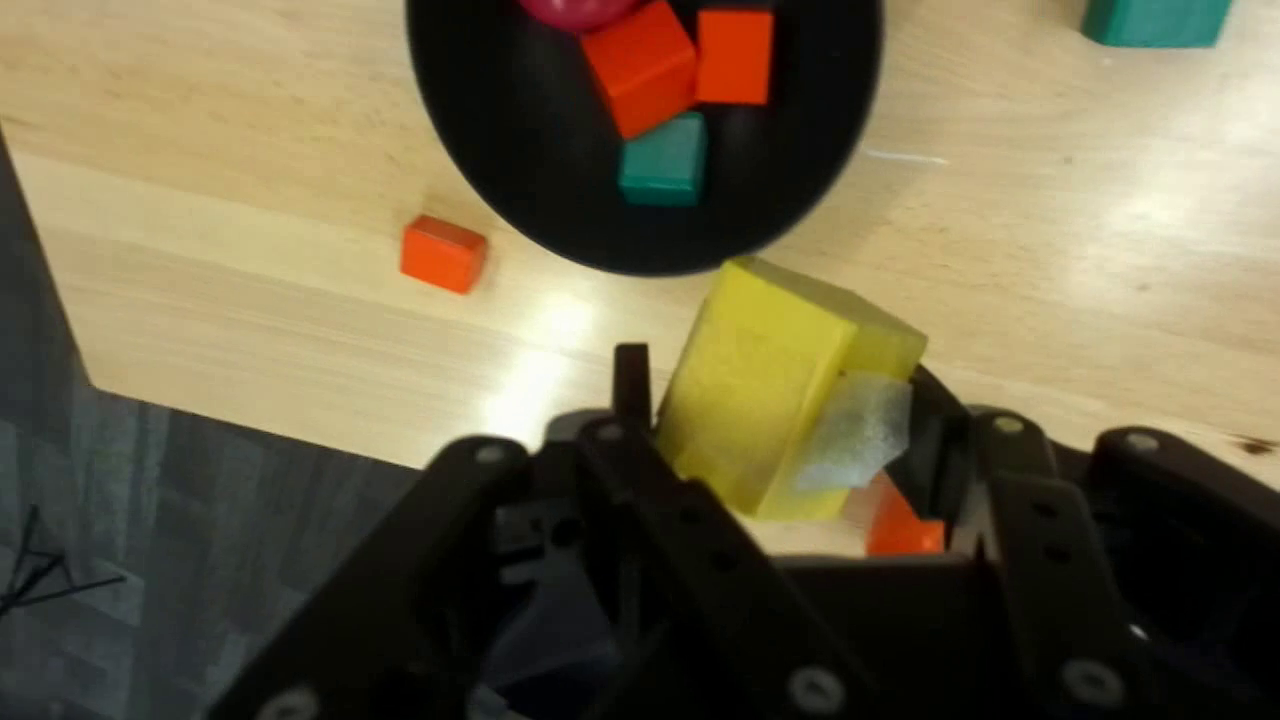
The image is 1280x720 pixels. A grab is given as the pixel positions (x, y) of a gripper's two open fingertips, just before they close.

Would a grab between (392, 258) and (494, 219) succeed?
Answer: Yes

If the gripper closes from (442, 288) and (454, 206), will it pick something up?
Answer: Yes

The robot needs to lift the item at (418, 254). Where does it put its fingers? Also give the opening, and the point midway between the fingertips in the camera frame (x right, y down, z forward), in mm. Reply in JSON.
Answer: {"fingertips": [[428, 177], [461, 313]], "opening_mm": 78, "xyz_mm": [-104, -61, 388]}

